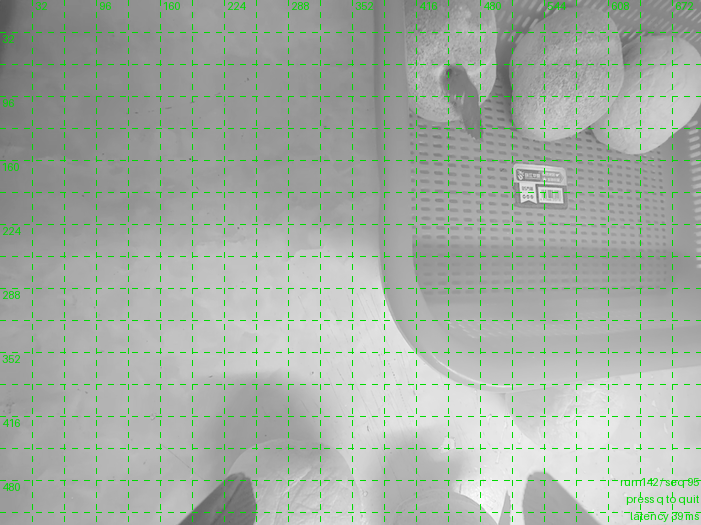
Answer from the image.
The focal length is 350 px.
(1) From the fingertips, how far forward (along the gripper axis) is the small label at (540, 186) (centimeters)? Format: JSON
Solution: {"value_cm": 23.3}
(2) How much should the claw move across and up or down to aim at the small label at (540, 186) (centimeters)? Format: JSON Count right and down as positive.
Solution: {"right_cm": 12.9, "down_cm": -3.7}
